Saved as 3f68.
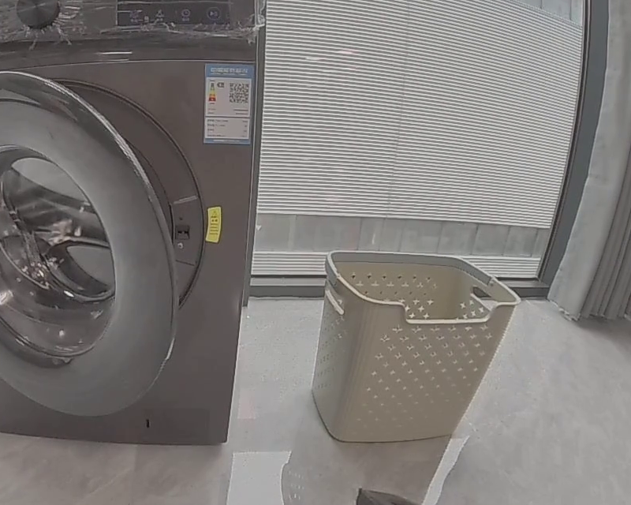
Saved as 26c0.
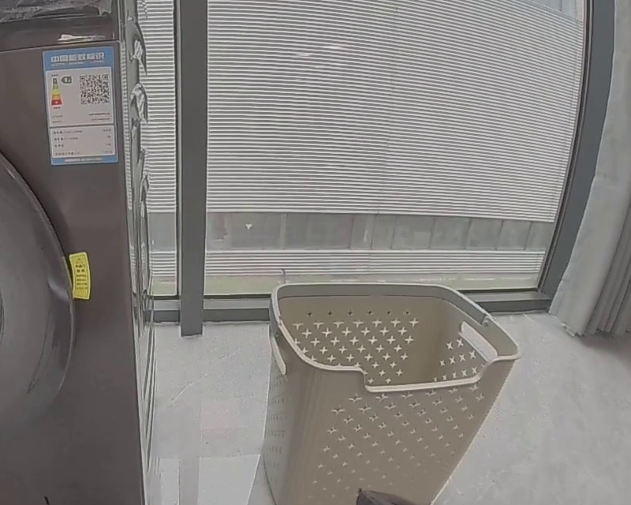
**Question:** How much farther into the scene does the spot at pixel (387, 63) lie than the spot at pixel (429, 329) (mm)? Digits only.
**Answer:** 337

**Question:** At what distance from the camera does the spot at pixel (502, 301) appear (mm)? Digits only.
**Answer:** 1647

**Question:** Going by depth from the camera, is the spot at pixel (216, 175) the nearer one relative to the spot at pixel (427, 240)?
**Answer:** yes

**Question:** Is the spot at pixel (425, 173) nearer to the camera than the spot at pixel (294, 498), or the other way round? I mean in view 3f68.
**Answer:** spot at pixel (294, 498)

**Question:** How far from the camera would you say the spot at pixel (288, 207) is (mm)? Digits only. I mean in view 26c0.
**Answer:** 1232

